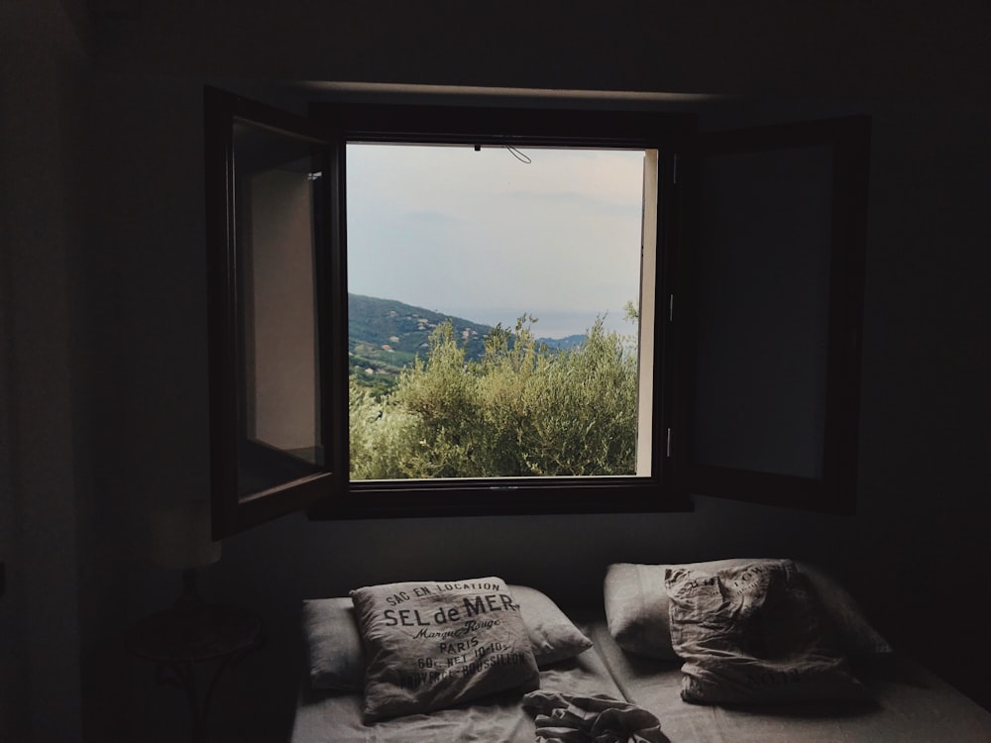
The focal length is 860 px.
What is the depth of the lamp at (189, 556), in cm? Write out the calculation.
Edges: (192, 500), (191, 608)
True size ≈ 32.8 cm
Apparent size = √((192 − 191)² + (608 − 500)²) = 108 px
Distance = focal length × true size ÷ apparent size = 860 × 32.8 ÷ 108 = 261.2 cm
